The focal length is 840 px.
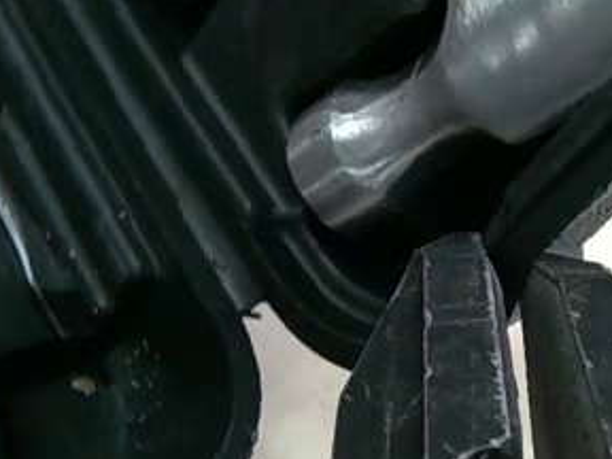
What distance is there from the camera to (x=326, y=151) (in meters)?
0.128

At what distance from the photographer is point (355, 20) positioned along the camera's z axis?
0.121 m

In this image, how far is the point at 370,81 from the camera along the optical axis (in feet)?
0.413

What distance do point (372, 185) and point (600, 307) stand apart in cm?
4.6

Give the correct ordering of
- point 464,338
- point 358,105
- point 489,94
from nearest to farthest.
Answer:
point 464,338
point 489,94
point 358,105

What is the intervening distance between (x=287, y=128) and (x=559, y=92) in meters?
0.052

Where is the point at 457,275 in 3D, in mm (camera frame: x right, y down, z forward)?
(18, 5, 99)

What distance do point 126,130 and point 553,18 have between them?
3.03 inches

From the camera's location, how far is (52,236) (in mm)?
137

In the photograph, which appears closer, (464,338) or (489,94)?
(464,338)

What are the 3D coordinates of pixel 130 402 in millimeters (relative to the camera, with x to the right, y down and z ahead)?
(-26, 26, 133)

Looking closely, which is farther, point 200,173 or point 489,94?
point 200,173

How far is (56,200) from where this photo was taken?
0.465 feet

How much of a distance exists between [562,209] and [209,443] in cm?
5.9

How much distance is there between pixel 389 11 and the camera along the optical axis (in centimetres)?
11.5

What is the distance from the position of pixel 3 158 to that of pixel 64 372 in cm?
3.7

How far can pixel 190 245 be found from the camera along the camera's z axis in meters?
0.134

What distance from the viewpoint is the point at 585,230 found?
11.6 centimetres

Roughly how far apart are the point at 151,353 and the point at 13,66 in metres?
0.057

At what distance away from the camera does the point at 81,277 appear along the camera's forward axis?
0.438 ft

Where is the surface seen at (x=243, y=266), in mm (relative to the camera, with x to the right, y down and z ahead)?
(-10, 6, 142)

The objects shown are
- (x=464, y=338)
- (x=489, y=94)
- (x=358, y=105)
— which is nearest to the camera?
(x=464, y=338)

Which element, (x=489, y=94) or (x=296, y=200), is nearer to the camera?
(x=489, y=94)
